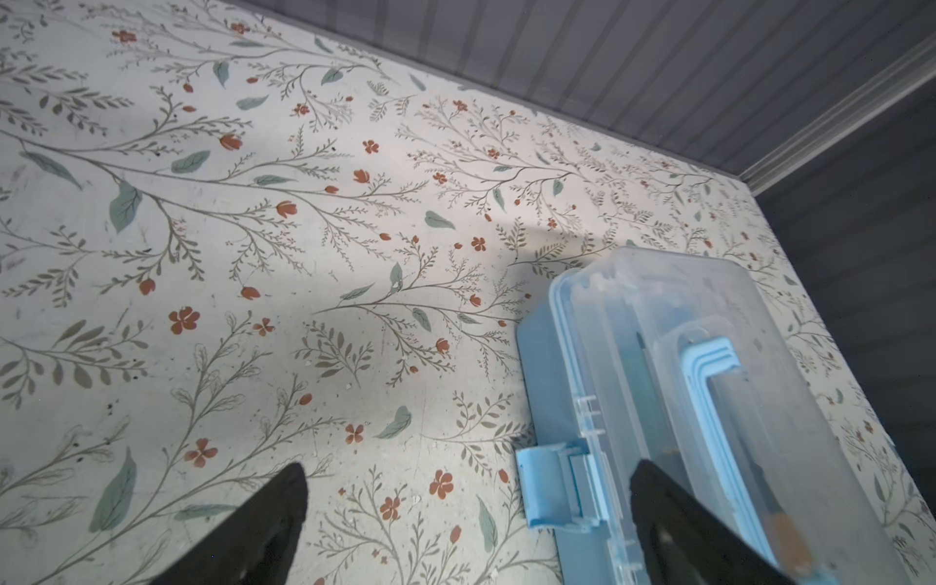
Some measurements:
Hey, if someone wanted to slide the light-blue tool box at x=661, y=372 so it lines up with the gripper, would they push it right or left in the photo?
Left.
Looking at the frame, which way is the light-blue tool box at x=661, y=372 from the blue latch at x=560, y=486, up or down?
Up.
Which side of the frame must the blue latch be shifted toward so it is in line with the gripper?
Left.
